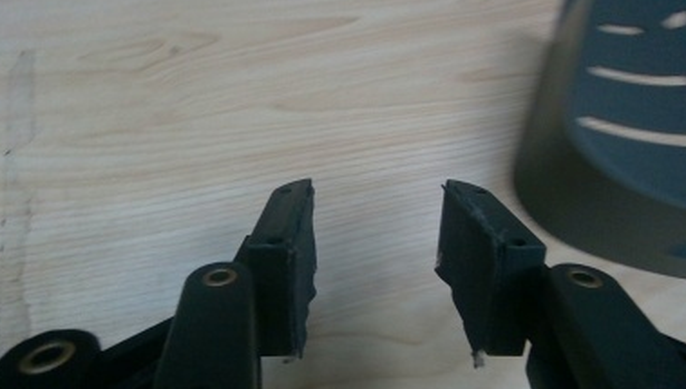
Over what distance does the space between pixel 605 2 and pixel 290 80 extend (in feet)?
0.655

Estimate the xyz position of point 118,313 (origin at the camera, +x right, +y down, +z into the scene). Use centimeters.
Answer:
(-7.0, 3.7, 12.1)

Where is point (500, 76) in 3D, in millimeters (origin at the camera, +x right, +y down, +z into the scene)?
(78, -58, 195)

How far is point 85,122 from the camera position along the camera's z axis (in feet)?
0.518

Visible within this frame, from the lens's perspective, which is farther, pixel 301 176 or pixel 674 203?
pixel 301 176

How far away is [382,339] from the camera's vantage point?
0.125 m

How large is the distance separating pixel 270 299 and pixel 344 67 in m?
0.138

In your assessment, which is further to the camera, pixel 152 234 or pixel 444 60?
pixel 444 60

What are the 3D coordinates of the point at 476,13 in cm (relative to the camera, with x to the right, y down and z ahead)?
(7.5, -10.2, 22.1)

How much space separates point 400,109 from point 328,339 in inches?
4.11

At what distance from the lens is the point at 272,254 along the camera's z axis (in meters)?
0.074

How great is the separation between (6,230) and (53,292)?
30mm

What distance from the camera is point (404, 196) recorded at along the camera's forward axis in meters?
0.154

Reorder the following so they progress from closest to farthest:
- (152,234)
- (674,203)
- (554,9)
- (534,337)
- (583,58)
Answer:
(534,337) < (674,203) < (152,234) < (583,58) < (554,9)

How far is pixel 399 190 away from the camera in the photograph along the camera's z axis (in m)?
0.155

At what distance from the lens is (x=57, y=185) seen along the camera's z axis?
0.467 feet

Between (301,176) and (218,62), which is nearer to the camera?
(301,176)

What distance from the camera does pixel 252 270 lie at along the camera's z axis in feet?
0.246

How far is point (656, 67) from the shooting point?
0.685ft

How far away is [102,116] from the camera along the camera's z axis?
0.160 m

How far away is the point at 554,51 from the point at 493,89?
0.147 ft

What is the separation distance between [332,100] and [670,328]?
0.155 metres

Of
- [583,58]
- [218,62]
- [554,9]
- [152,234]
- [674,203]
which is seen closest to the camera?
[674,203]
